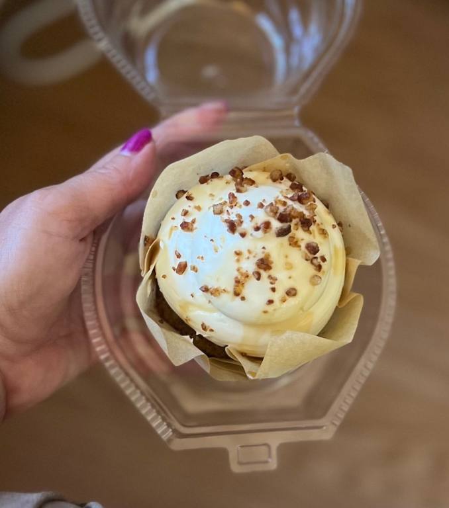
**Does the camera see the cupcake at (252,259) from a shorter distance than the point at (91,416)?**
Yes

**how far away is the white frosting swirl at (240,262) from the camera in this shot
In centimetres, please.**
Approximately 32.8 centimetres

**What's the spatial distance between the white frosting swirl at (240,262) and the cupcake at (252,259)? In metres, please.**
Approximately 0.004 metres

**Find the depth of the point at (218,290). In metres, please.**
Approximately 0.328 metres

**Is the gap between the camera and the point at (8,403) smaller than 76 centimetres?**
Yes

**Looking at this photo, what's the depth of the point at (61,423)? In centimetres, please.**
Approximately 45.1 centimetres

